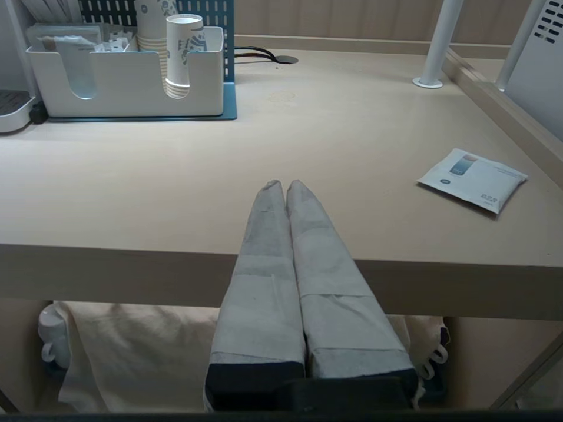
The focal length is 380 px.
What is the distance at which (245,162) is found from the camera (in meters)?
0.523

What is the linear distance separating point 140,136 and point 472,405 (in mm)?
724

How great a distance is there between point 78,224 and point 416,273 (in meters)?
0.365

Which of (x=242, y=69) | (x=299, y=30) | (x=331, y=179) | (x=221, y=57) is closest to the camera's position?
(x=331, y=179)

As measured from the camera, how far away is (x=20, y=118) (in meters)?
0.542

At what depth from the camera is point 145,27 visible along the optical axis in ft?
1.914

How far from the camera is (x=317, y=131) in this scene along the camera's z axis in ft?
1.986

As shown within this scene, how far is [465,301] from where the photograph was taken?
44.7 centimetres

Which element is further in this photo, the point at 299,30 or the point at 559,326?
the point at 299,30

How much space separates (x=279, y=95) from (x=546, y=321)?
0.535 m

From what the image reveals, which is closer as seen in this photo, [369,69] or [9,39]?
[9,39]

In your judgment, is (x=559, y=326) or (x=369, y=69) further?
(x=369, y=69)

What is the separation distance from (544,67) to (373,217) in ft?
1.399

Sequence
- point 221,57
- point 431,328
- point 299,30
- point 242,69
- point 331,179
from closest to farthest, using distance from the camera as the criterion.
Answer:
point 331,179
point 221,57
point 431,328
point 242,69
point 299,30

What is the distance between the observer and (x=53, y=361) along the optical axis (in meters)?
0.725

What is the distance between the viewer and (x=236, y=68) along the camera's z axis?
0.802 meters

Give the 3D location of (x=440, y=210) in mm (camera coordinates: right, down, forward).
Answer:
(185, 0, 468)

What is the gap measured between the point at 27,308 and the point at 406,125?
0.724 metres

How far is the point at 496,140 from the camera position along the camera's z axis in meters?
0.619

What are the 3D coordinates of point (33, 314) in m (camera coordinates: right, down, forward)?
(-0.454, 0.190, 0.663)

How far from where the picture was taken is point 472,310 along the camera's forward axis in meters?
0.464

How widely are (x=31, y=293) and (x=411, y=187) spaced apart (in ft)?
1.581

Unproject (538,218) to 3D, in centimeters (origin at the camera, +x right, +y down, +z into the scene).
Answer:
(29.8, 0.9, 46.9)
